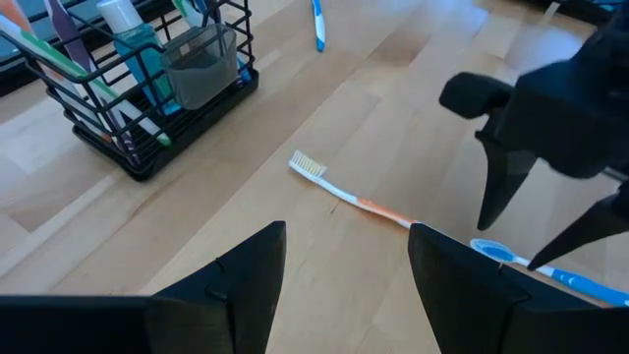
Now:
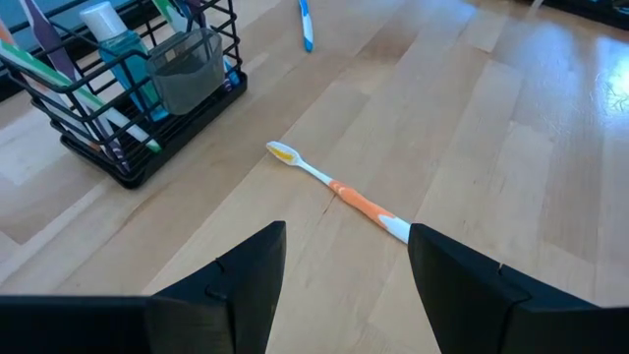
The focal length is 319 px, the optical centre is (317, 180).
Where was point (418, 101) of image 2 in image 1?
[428, 105]
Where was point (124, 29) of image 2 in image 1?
[139, 22]
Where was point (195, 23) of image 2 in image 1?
[210, 18]
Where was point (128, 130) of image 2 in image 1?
[139, 122]
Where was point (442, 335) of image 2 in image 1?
on the gripper
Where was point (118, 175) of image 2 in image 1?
[128, 167]
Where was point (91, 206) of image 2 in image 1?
[101, 196]
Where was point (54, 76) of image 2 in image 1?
[70, 66]
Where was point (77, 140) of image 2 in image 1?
[89, 130]
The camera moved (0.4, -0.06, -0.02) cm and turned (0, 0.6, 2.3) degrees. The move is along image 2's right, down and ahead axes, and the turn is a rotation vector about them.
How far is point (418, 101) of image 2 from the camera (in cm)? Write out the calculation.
Match in image 1: (428, 105)
Lens distortion: small
Corrected for the turn = (428, 105) rotated by (0, -0.6, -2.3) degrees = (421, 101)
Parallax in x = 421 − 418 = 3 px, too small to triangulate
Estimated depth ≈ 34.9 cm
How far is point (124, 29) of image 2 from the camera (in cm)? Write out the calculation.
Match in image 1: (139, 22)
Lens distortion: small
Corrected for the turn = (139, 22) rotated by (0, -0.6, -2.3) degrees = (128, 28)
Parallax in x = 128 − 124 = 4 px, too small to triangulate
Estimated depth ≈ 24.0 cm
